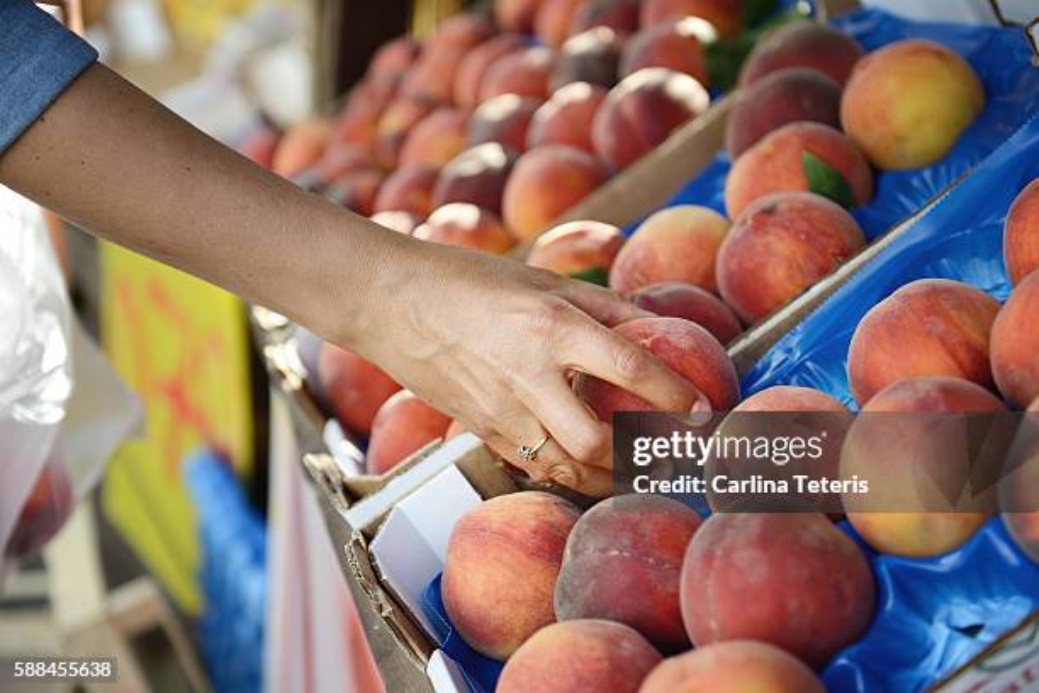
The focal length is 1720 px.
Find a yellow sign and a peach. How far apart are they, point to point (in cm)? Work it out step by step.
Yellow sign: pixel (175, 400), depth ≈ 156.8 cm
Peach: pixel (776, 583), depth ≈ 61.5 cm
Offset across the image ≈ 40.6 cm
Depth offset = 156.8 - 61.5 = 95.3 cm
Distance = sqrt(offset across the image^2 + depth offset^2) = sqrt(40.6^2 + 95.3^2) = 103.6 cm
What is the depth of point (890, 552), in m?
0.638
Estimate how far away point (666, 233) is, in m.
0.878
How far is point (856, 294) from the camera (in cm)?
74.5
